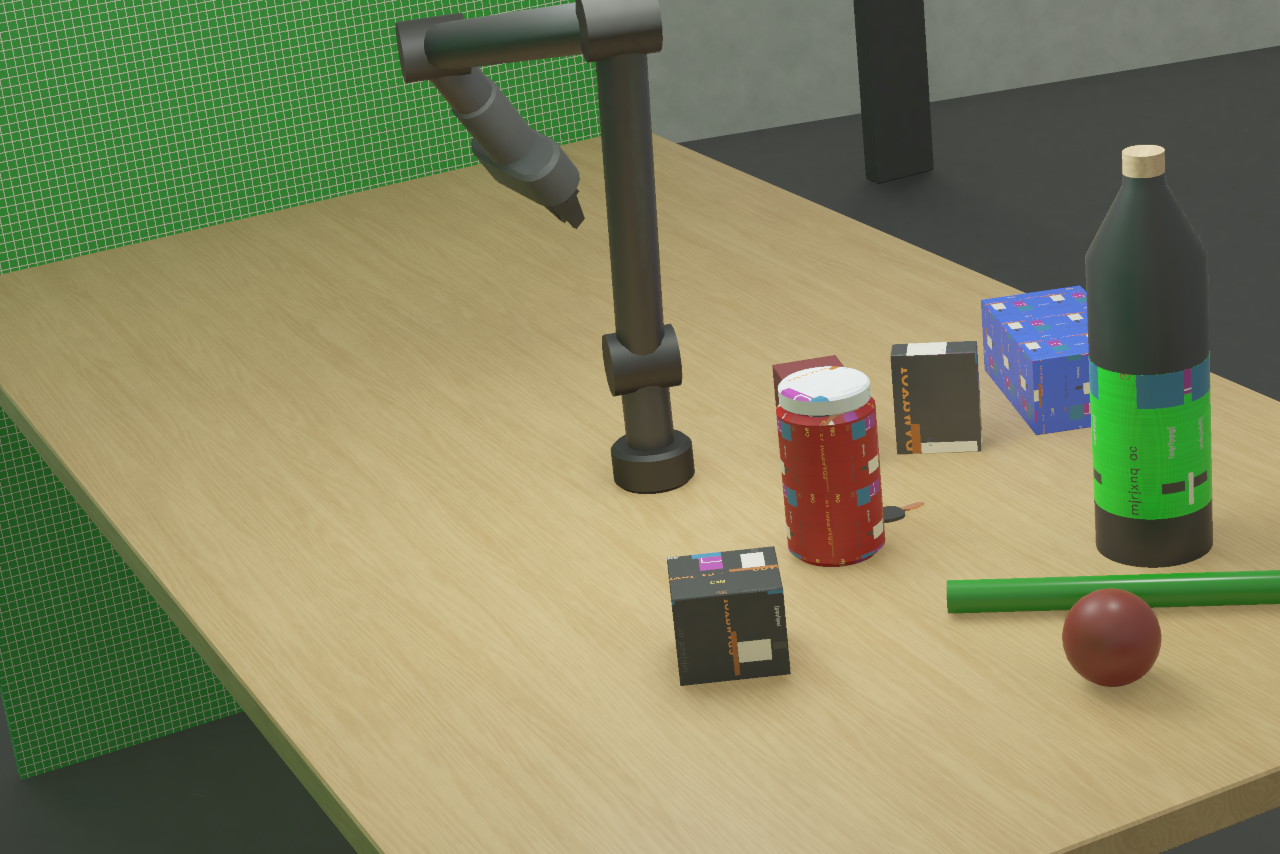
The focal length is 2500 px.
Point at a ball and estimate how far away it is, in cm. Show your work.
Pixel: (1111, 637)
Edges: (1062, 638), (1160, 638)
Span in the image = 1160 − 1062 = 98 px
True span ≈ 6.5 cm
Depth = focal length × true span ÷ span in the image = 2500 × 6.5 ÷ 98 = 165.8 cm
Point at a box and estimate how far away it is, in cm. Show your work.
Pixel: (728, 616)
Edges: (722, 552), (736, 679)
Span in the image = √((736 − 722)² + (679 − 552)²) = 128 px
True span ≈ 9.4 cm
Depth = focal length × true span ÷ span in the image = 2500 × 9.4 ÷ 128 = 183.6 cm
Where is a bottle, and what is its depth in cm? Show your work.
Pixel: (1149, 374)
Edges: (1143, 145), (1154, 567)
Span in the image = √((1154 − 1143)² + (567 − 145)²) = 422 px
True span ≈ 31.8 cm
Depth = focal length × true span ÷ span in the image = 2500 × 31.8 ÷ 422 = 188.4 cm
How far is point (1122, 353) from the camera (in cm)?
181.6
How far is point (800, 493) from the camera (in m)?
1.910
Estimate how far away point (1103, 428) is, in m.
1.854
